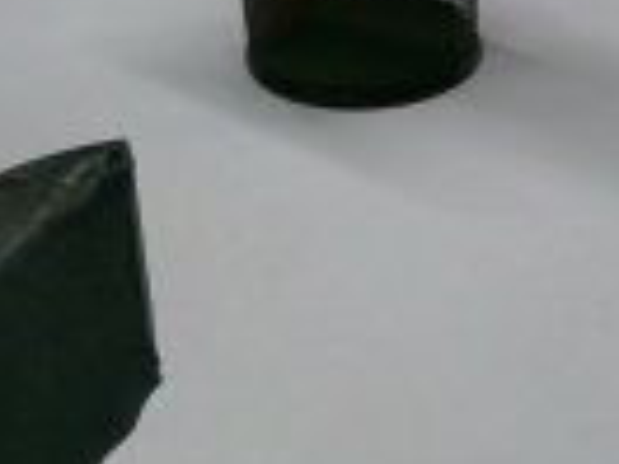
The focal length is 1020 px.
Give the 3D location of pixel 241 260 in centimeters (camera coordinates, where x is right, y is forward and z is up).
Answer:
(-1.6, 27.6, -0.7)

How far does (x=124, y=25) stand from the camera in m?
0.397

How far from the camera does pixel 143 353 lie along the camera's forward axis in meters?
0.097

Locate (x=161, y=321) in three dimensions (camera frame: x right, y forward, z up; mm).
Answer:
(-33, 259, -20)

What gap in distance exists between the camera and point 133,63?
1.222 ft

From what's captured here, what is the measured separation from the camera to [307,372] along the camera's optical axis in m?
0.240

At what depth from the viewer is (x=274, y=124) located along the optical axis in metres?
0.331

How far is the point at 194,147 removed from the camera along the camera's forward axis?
0.323 meters

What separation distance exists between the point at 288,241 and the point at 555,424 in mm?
93

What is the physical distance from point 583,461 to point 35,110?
218mm

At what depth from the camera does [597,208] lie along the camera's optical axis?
278 millimetres

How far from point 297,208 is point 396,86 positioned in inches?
2.52

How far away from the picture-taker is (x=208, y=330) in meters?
0.256

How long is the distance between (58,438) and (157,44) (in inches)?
12.23

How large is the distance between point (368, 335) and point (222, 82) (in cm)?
13.9

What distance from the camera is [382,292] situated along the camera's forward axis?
26.0cm

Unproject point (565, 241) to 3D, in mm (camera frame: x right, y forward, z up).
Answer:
(68, 268, -3)
